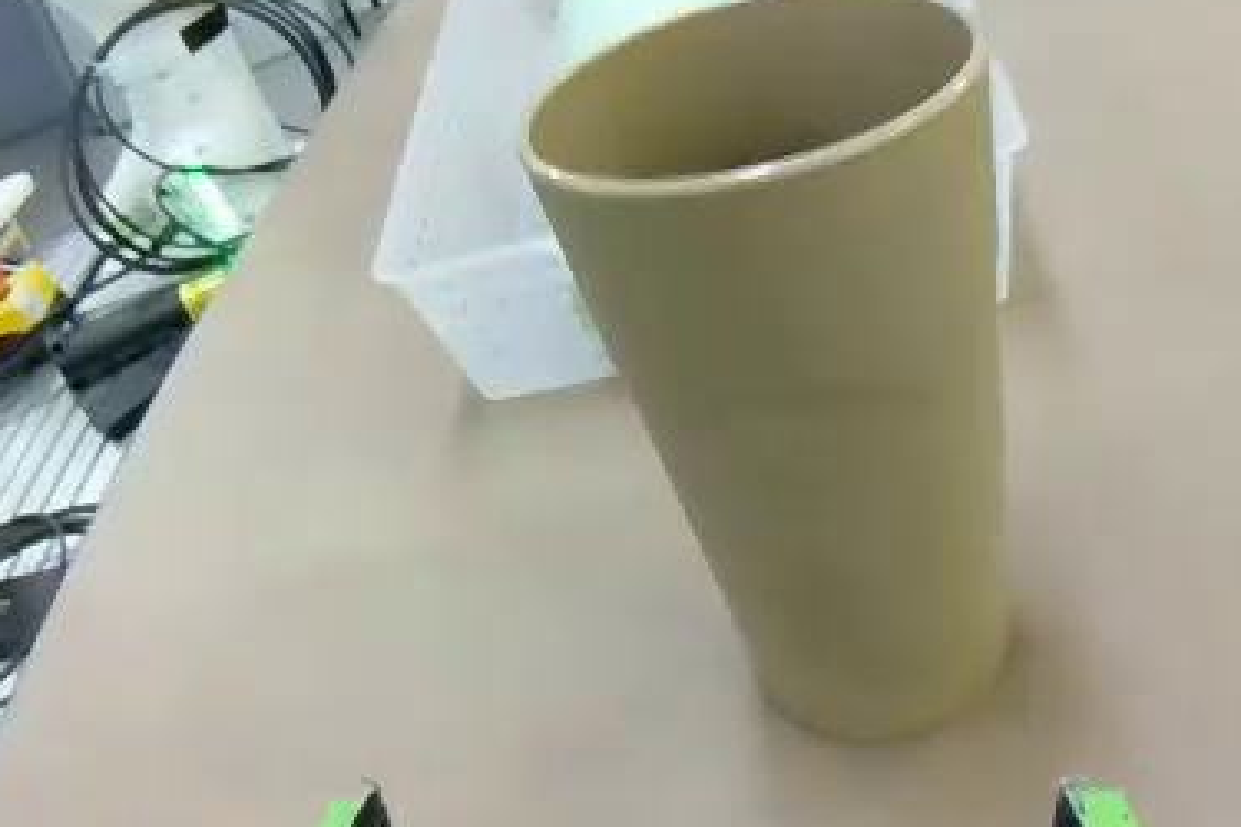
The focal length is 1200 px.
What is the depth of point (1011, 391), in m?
0.371
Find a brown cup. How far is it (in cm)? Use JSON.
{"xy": [799, 368], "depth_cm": 19.9}
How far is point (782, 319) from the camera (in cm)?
19.2
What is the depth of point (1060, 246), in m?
0.426
